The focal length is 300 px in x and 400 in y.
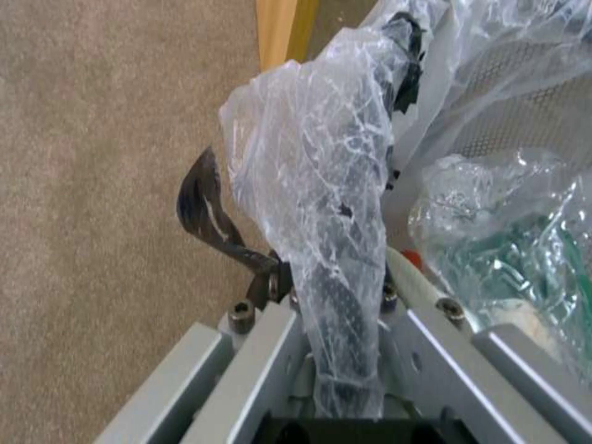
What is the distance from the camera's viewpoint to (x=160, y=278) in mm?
413

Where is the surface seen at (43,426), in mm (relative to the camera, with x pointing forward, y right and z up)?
(335, -283, -171)

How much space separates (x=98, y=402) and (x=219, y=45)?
18.63 inches

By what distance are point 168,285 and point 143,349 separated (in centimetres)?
6.8

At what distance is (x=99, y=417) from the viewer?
350 mm

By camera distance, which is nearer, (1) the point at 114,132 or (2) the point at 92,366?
(2) the point at 92,366

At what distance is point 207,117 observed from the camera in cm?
51.2

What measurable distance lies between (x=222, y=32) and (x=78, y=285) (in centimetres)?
41.3

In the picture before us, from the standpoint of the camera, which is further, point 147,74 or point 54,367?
point 147,74

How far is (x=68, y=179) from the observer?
1.399 ft

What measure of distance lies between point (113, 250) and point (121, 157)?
113 mm

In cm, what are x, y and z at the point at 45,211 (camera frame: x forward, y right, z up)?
(40.6, -34.1, 1.3)

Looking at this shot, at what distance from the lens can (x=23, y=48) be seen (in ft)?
1.577

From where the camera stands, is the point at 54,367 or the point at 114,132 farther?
the point at 114,132

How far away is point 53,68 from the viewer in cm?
48.0

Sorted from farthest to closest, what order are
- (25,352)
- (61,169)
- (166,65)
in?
(166,65)
(61,169)
(25,352)

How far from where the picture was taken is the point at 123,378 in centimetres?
36.7

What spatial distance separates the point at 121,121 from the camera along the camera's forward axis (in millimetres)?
475

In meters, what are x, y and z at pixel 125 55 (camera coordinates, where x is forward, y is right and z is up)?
(0.518, -0.295, 0.220)

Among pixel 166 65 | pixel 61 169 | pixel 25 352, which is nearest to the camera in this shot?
pixel 25 352

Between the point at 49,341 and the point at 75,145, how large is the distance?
0.707ft

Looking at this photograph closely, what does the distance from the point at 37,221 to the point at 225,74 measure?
33.3 cm

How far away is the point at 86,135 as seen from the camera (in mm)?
454
